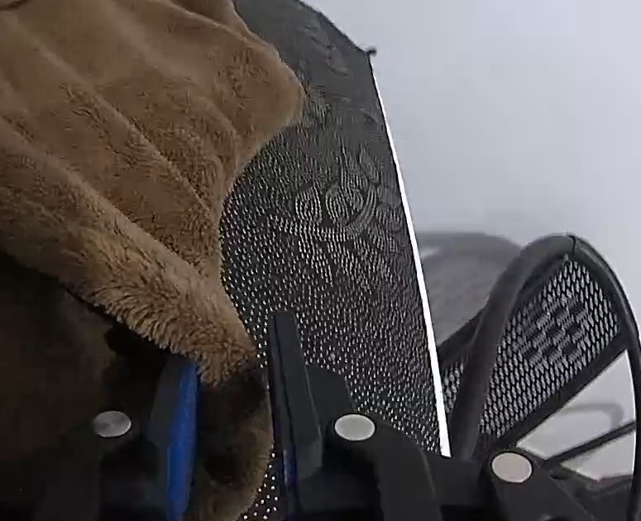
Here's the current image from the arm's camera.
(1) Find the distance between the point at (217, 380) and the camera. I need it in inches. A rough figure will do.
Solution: 4 in
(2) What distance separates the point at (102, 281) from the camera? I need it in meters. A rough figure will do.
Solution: 0.10 m
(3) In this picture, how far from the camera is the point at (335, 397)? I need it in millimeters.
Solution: 96 mm
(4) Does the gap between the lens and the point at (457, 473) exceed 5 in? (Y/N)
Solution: N
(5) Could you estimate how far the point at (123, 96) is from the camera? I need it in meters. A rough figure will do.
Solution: 0.16 m
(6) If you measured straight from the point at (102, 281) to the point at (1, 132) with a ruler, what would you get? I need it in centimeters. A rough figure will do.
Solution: 5 cm
